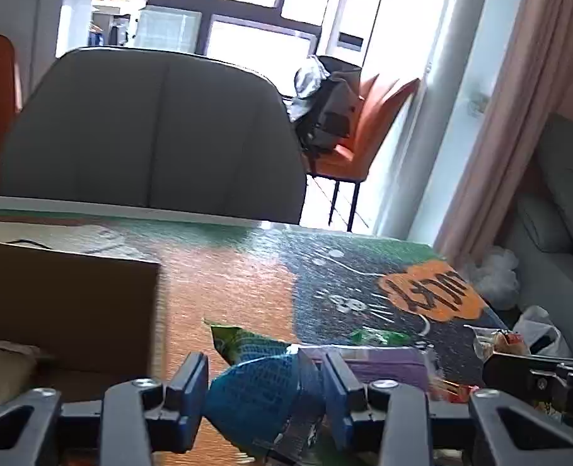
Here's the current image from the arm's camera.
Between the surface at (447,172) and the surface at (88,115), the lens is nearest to the surface at (88,115).
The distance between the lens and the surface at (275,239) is 22.5 inches.
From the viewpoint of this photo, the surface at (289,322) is 16.9 inches away.
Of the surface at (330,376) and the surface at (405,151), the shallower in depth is the surface at (330,376).
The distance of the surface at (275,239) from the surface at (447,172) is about 63.2 inches.
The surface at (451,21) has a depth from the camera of 67.8 inches.
